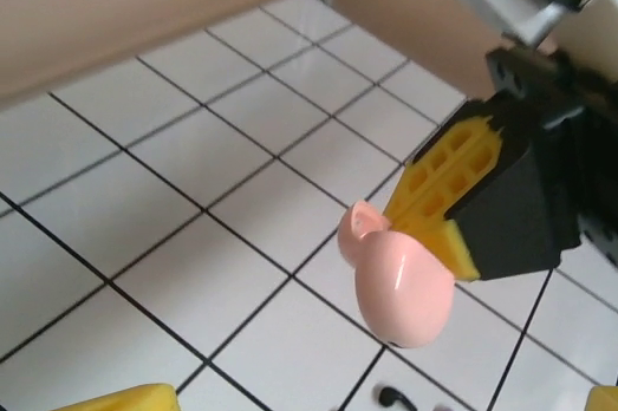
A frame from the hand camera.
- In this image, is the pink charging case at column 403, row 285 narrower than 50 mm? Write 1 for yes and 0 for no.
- 1
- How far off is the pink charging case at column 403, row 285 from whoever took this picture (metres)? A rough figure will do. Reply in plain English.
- The camera sees the pink charging case at column 403, row 285 at a depth of 0.15 m.
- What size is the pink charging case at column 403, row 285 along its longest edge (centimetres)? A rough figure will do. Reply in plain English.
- Lengthwise, the pink charging case at column 403, row 285 comes in at around 5 cm.
